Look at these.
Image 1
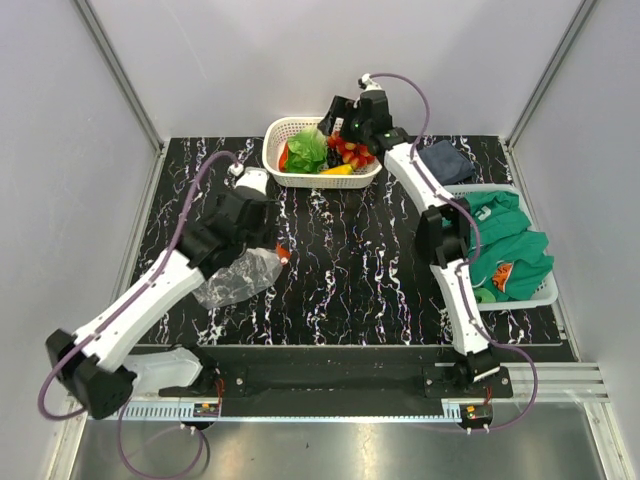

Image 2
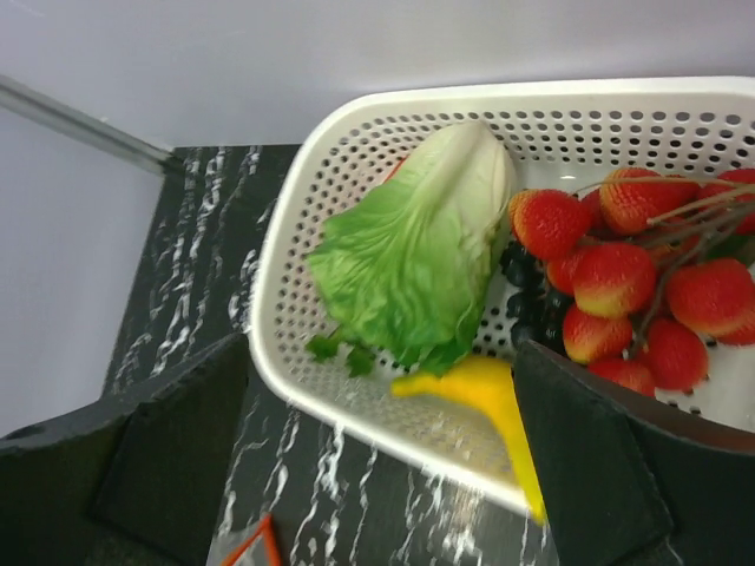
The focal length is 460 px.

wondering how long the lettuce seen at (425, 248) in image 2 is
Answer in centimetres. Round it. 20cm
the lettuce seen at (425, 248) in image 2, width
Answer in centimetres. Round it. 12cm
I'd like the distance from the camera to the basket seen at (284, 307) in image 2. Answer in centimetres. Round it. 38cm
